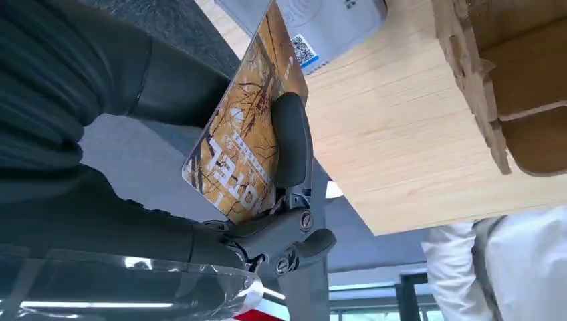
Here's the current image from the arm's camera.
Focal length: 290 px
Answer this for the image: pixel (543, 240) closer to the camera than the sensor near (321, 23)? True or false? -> false
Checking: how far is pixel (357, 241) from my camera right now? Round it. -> about 267 cm
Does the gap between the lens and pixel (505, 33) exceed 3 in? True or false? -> true
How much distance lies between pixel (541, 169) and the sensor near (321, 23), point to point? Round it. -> about 16 cm
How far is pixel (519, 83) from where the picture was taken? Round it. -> about 14 cm
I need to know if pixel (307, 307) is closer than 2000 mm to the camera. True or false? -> true
